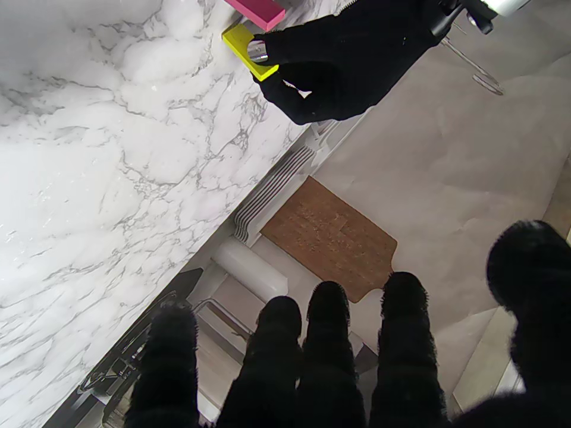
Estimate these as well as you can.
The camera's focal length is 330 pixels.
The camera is 153 millimeters above the counter.
